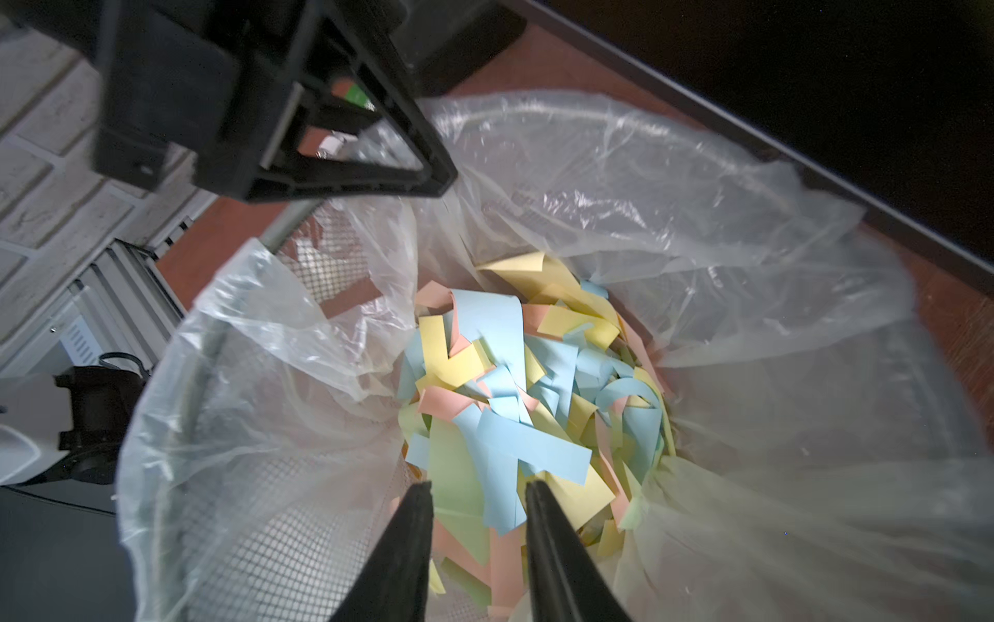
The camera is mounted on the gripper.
**Camera-to-pastel scraps at (511,432) range (m)?**
Approximately 0.213m

**left or right to line up w/ the pastel scraps at (511,432)?**
Right

